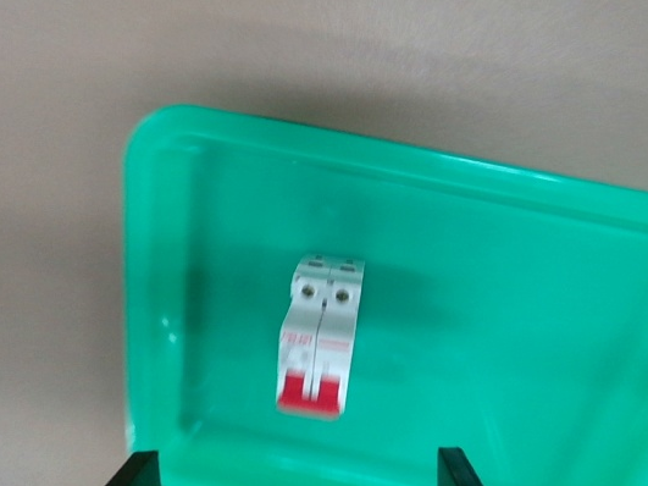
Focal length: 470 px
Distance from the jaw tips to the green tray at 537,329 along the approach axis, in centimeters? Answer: Approx. 11.7 cm.
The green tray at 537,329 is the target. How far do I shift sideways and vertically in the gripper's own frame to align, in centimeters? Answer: Move the gripper 13.5 cm right and 2.0 cm up.
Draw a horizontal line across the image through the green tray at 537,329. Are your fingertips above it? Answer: No.
